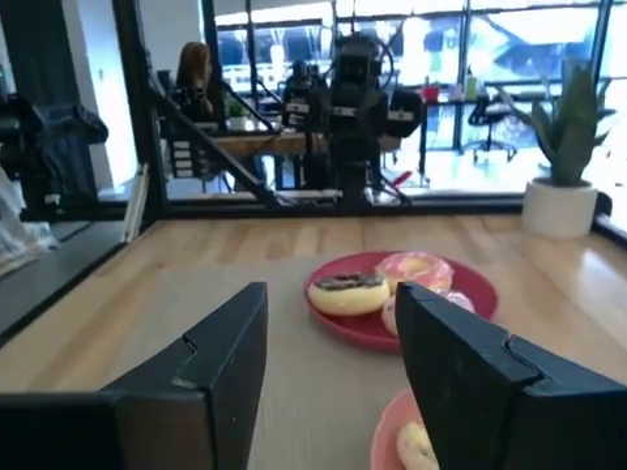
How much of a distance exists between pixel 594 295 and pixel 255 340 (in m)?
0.505

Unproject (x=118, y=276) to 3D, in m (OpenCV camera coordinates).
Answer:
(-0.264, 0.055, 0.564)

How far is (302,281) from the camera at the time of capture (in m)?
0.534

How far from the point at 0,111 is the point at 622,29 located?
508.0 centimetres

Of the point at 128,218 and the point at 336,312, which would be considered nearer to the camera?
the point at 336,312

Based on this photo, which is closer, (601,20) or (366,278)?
(366,278)

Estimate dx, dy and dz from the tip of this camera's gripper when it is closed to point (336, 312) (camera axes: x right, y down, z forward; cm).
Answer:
(1.5, 5.7, 30.5)

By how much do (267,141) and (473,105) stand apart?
10.954ft

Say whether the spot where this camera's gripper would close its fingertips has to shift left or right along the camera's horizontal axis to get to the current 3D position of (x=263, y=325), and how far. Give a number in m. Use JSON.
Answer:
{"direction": "left", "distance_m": 0.018}

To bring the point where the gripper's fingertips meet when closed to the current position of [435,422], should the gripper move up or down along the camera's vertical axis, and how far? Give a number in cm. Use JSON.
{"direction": "down", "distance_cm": 2.0}

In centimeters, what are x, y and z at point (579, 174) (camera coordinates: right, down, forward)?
(38.8, -8.9, 63.0)

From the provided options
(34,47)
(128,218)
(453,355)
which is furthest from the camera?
(34,47)

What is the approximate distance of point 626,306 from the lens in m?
0.451

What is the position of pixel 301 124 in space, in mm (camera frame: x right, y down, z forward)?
(-17, -151, 582)

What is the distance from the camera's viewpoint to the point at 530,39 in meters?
4.178

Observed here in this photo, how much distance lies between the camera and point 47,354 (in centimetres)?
39.7

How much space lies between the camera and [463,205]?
75.4 cm

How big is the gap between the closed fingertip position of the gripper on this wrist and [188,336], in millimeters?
46

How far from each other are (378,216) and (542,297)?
33.3 cm

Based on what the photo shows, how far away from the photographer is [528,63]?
4.234 metres

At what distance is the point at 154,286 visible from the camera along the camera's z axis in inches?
20.87

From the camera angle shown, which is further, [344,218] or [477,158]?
[477,158]

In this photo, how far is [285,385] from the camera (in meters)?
0.351

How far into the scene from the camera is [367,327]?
41.5cm

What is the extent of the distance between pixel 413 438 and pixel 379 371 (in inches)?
4.10

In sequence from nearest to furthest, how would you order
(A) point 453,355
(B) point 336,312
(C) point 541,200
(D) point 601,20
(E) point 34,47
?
(A) point 453,355
(B) point 336,312
(C) point 541,200
(E) point 34,47
(D) point 601,20

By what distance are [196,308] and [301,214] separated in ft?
1.104
